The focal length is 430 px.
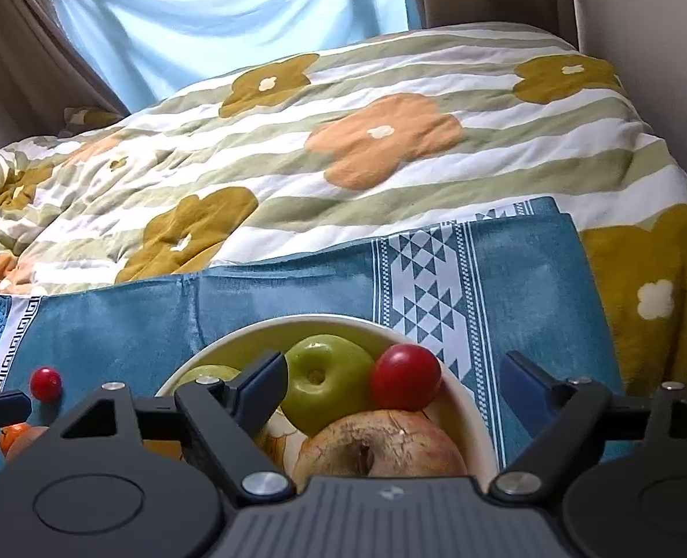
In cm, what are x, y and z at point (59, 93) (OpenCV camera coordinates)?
(-120.9, -73.8, 139.0)

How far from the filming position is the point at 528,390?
107 millimetres

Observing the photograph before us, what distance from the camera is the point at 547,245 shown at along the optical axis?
258mm

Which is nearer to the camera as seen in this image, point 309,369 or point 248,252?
point 309,369

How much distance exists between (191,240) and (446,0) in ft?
3.323

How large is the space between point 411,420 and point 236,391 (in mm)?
85

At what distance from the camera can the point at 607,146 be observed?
0.532 metres

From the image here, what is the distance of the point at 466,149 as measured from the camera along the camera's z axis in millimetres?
665

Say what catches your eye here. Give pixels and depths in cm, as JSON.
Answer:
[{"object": "red tomato", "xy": [407, 376], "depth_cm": 18.4}, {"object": "green apple", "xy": [324, 372], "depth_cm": 19.9}]

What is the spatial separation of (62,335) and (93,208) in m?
0.700

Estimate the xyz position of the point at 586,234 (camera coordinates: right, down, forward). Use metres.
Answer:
(0.299, -0.052, 0.473)

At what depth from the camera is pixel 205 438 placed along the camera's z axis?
2.88 inches

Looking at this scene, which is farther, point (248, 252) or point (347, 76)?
point (347, 76)

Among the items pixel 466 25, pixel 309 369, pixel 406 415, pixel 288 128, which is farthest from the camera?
pixel 466 25

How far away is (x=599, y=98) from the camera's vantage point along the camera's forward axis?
1.979ft

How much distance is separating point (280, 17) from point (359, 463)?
1498 millimetres

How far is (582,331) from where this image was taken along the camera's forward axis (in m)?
0.213

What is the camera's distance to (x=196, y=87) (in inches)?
46.18
